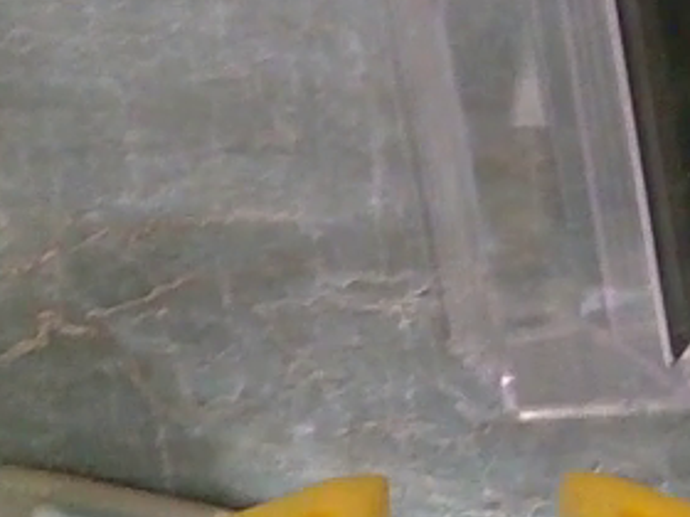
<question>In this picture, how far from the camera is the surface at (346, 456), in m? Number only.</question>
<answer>0.237</answer>
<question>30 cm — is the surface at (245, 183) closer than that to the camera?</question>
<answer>Yes.</answer>
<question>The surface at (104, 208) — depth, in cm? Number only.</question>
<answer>23.5</answer>
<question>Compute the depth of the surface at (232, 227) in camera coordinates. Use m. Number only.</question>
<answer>0.229</answer>
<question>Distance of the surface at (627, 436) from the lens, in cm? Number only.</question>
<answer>22.0</answer>
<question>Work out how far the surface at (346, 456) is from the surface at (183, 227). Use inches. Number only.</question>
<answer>2.6</answer>
